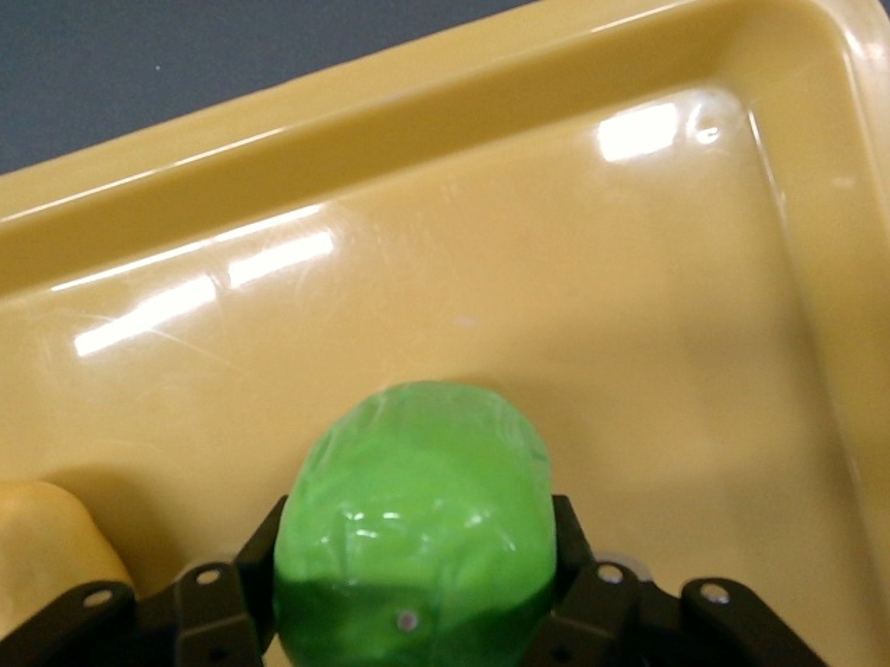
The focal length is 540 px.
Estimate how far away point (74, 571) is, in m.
0.144
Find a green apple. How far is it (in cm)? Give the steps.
Pixel: (416, 528)
Edge pixels: (280, 524), (555, 524)
Size in pixels = 555 - 280 = 275 px
True size ≈ 6.3 cm
Distance = focal length × true size / size in pixels = 540 × 6.3 / 275 = 12.4 cm
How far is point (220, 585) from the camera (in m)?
0.109
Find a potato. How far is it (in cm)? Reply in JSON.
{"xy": [42, 549], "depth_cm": 14.1}
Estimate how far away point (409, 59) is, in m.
0.139
